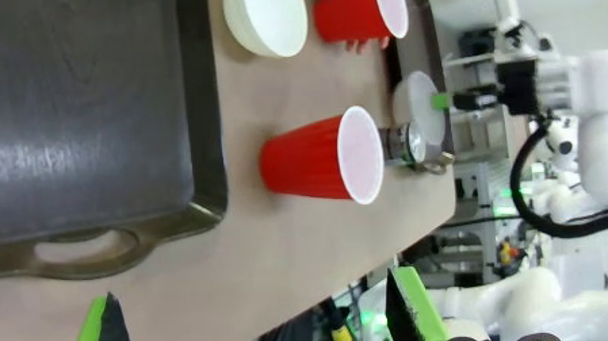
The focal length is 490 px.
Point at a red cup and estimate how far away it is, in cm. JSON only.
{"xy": [332, 157], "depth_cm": 45.2}
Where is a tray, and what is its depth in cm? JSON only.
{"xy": [52, 102], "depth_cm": 33.8}
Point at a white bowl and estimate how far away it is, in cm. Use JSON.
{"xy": [263, 2], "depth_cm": 49.0}
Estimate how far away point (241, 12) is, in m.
0.47
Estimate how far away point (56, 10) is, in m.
0.35
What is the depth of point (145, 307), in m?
0.37
